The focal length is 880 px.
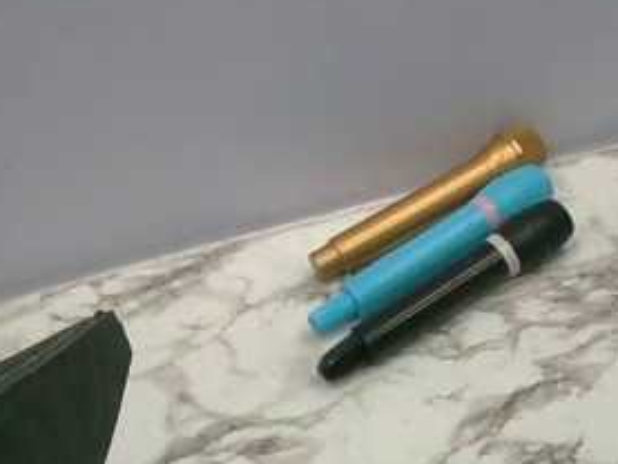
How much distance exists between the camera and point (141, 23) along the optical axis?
2.133ft

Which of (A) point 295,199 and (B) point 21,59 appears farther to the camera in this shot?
(A) point 295,199

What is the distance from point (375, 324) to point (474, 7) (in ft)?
0.867

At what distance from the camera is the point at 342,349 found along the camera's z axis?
63.8 centimetres

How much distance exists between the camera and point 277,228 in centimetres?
78.8

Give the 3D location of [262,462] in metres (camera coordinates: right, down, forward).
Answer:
(-0.031, 0.159, 0.611)

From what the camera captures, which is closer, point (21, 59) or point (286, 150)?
point (21, 59)

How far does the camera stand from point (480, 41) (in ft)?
2.321

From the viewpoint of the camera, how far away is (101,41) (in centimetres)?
65.4

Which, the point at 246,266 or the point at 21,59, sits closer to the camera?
the point at 21,59

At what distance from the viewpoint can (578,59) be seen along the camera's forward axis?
735 mm

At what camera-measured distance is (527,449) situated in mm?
577

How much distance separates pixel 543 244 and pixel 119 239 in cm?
35.8

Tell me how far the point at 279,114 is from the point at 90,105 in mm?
145

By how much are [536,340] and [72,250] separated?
1.297 feet

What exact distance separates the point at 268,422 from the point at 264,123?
24.1 centimetres

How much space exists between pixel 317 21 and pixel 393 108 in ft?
0.347

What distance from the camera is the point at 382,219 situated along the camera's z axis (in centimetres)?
72.3

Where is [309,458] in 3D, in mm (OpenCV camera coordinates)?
(1, 156, 607)

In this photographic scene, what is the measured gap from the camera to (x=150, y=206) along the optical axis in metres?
0.755

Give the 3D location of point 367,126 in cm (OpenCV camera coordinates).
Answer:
(5.1, -9.0, 74.2)
